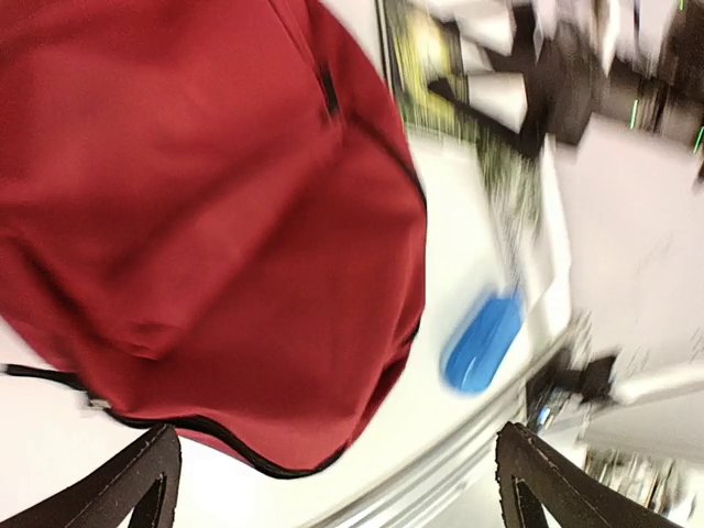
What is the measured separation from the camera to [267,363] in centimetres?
23.2

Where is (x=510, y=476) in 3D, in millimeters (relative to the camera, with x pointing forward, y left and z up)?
(81, -45, -58)

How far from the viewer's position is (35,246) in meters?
0.155

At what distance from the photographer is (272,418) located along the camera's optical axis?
0.701 ft

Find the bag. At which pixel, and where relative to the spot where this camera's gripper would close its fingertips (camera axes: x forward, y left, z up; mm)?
(198, 220), offset (116, 86, 73)

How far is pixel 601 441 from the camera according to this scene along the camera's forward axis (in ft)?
2.179

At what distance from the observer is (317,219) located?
28.2cm

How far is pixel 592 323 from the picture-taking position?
25.98 inches

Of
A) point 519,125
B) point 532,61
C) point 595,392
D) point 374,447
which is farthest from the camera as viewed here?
point 595,392

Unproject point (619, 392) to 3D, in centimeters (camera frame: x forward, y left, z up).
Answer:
(41.9, -40.5, -19.7)

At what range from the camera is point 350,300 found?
0.900 ft

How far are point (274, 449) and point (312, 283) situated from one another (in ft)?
0.390

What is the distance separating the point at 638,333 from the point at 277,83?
77.1cm

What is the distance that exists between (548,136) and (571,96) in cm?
3.0

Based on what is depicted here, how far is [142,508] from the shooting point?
0.074 metres

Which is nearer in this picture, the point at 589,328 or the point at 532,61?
the point at 532,61

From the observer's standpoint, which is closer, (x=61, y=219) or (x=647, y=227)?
(x=61, y=219)

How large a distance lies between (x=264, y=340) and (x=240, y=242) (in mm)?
66
